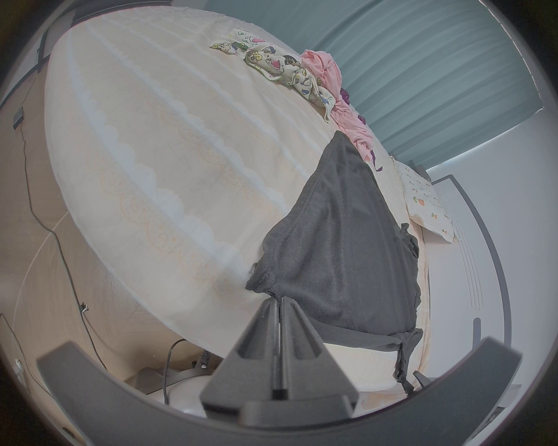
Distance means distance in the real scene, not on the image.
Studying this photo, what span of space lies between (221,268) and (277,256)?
1.79 inches

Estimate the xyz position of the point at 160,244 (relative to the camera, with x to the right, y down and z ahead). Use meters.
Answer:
(-0.078, 0.014, 0.084)

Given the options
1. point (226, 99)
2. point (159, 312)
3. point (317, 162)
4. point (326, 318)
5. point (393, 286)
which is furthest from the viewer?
point (393, 286)

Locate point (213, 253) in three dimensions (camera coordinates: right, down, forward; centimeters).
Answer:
(-4.7, 2.1, 10.2)

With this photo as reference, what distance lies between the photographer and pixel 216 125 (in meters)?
0.138

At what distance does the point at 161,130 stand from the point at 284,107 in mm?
218

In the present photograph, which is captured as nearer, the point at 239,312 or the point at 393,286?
the point at 239,312

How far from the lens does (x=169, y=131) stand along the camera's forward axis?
10.4cm

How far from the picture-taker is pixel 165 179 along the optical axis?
95 millimetres

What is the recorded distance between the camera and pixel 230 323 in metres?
0.097

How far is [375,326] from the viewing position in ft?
0.623

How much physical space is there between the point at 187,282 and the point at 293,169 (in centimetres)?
16.9

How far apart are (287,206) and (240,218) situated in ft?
0.186

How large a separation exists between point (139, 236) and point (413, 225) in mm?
1055

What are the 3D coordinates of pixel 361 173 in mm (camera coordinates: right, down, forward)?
(184, -111, 298)

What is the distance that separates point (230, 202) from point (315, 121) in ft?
0.964

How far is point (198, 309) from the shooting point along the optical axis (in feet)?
0.291

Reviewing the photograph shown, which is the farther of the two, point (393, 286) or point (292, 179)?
point (393, 286)

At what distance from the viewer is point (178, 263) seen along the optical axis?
8.8 cm

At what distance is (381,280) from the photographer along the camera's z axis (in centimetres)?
23.5

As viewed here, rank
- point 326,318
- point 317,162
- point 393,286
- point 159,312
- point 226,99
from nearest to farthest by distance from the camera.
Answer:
point 159,312
point 326,318
point 226,99
point 317,162
point 393,286

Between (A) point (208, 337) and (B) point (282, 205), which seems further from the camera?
(B) point (282, 205)

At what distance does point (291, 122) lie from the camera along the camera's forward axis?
0.224 m
